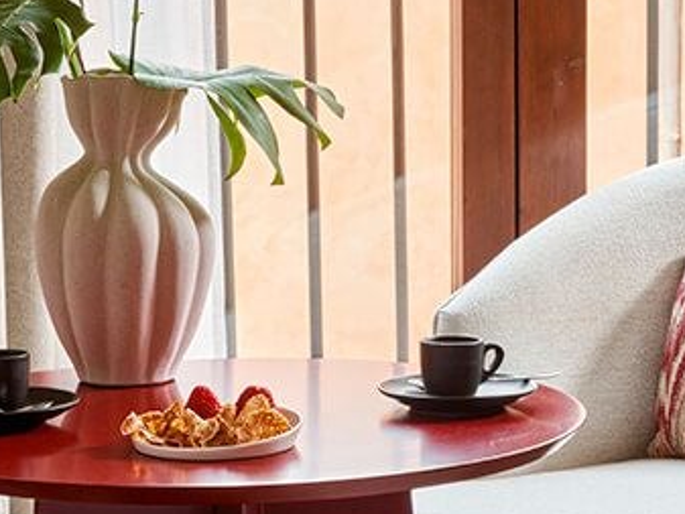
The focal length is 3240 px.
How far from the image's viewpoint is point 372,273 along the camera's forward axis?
19.6 feet

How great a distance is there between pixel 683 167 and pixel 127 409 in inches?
56.1

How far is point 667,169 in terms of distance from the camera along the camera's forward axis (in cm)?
494

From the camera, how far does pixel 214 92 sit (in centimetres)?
392

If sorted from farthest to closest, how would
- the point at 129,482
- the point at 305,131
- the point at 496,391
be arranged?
the point at 305,131, the point at 496,391, the point at 129,482

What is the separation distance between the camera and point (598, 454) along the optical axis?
4647 millimetres

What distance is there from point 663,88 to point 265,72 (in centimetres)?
163

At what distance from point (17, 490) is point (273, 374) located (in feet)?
3.48

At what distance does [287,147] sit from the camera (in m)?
5.90

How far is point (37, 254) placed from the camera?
155 inches

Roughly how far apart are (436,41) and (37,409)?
227cm

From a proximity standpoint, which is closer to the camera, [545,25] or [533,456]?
[533,456]

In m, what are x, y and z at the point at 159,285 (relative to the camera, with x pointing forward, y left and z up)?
(3.89, 0.22, -0.03)

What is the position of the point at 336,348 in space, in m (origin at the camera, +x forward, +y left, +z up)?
(6.11, 0.01, -0.17)

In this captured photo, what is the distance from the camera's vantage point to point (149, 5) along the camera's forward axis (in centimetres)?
507

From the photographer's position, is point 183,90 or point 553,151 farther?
point 553,151

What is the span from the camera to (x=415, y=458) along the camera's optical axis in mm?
3319

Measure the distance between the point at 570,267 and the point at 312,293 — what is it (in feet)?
4.54

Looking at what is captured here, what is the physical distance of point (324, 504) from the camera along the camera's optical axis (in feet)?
11.9

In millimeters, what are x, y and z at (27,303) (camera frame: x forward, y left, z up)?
(5024, 488, -72)

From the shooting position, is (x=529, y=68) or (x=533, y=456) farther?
(x=529, y=68)

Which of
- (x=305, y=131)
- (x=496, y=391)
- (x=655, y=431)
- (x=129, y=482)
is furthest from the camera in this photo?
(x=305, y=131)

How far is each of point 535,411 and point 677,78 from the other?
79.0 inches
